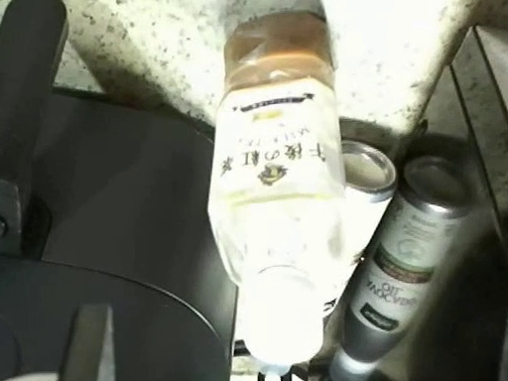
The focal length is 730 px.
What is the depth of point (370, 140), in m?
0.47
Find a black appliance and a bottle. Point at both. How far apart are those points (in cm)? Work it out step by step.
Black appliance: at (6, 225), depth ≈ 33.5 cm
Bottle: at (275, 200), depth ≈ 30.2 cm
Difference across the image ≈ 12.0 cm
Depth difference = 33.5 − 30.2 = 3.3 cm
Distance = √(difference across the image² + depth difference²) = √(12.0² + 3.3²) = 12.4 cm
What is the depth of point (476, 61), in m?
0.36
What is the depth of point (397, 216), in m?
0.46
